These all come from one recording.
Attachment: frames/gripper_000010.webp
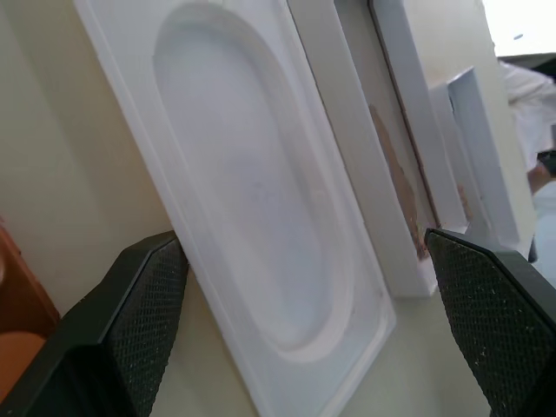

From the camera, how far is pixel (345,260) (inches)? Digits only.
5.8
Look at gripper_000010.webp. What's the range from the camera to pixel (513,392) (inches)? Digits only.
2.5
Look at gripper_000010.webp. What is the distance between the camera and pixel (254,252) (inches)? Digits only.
4.6
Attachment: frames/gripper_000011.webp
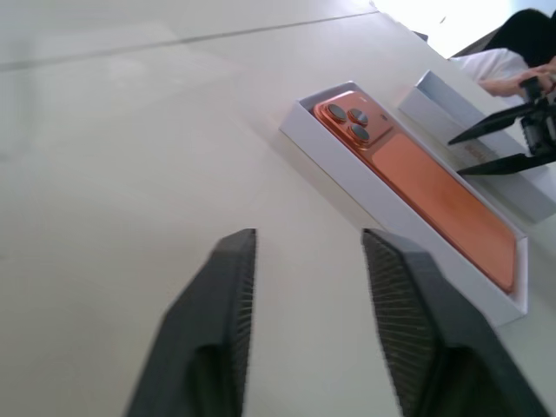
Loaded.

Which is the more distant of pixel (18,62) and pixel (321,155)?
pixel (321,155)
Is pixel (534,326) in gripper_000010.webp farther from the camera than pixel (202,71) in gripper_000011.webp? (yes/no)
No.
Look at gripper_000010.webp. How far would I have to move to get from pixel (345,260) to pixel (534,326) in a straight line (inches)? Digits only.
3.5
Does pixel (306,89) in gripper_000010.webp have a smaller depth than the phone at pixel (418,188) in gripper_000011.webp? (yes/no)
Yes.
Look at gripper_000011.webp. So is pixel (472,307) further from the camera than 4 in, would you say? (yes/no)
No.
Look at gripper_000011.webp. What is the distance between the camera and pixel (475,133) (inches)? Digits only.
12.8
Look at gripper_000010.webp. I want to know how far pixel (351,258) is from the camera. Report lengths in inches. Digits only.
5.8
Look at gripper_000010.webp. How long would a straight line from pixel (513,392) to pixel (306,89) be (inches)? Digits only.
4.8
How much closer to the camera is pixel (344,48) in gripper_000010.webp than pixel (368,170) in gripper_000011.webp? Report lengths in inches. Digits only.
2.1
